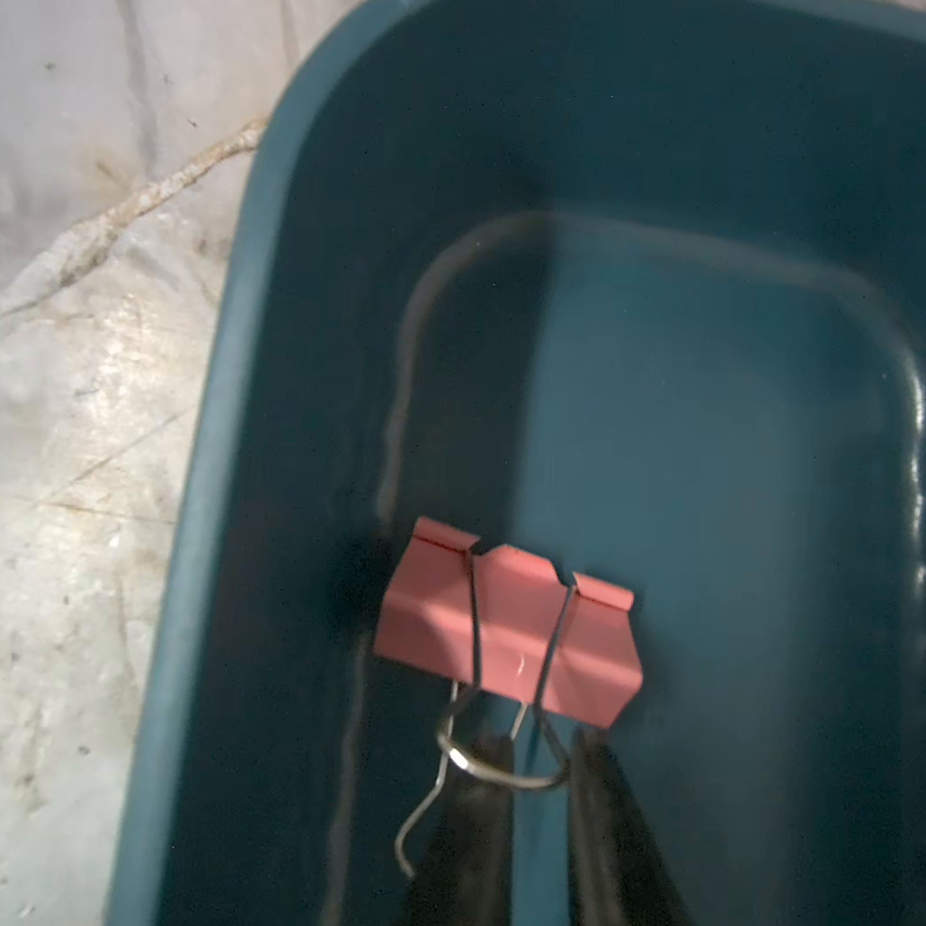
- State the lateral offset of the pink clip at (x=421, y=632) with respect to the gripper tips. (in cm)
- Left by 2.5 centimetres
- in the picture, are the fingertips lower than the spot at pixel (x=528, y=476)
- Yes
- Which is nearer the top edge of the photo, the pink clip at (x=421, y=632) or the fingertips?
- The pink clip at (x=421, y=632)
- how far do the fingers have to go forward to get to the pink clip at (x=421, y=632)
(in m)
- ~0.027 metres
